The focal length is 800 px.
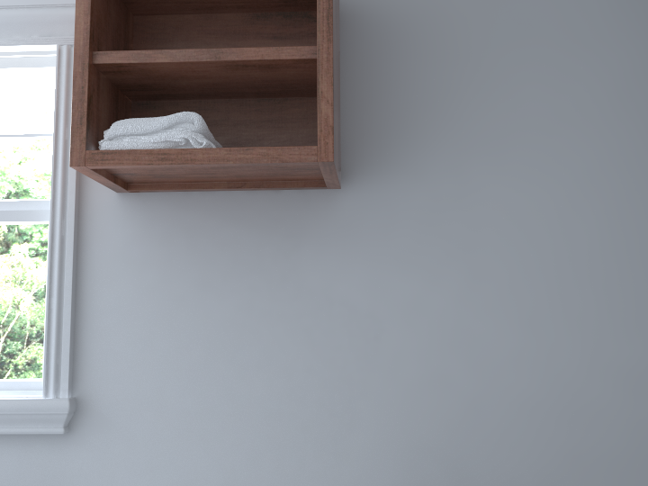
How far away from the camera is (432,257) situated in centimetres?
223

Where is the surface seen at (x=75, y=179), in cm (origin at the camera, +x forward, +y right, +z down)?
(230, -71, -18)

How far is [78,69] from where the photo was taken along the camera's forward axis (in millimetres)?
1988

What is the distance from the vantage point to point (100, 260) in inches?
90.3

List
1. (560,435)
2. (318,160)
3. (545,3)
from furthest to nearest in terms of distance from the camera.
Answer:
(545,3) → (560,435) → (318,160)

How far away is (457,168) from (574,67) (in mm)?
448

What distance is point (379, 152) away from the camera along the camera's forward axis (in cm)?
227

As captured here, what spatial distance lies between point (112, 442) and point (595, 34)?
70.4 inches

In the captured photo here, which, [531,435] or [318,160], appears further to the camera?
[531,435]

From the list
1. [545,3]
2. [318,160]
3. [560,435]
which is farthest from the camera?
[545,3]

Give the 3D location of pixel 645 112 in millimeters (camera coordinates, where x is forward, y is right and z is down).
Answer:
(2234, 911, -368)

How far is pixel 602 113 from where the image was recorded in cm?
224

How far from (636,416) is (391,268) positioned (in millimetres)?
769

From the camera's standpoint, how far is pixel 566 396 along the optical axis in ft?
7.09

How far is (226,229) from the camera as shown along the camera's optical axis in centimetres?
228

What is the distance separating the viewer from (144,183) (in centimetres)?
227

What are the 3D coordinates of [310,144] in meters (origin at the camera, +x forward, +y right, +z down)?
(2.27, -0.04, -0.28)

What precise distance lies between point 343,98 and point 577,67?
0.68 meters

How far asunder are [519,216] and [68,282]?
1281 mm

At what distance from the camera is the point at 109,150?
196 cm

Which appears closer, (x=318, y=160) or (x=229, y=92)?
(x=318, y=160)

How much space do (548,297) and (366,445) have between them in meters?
0.64
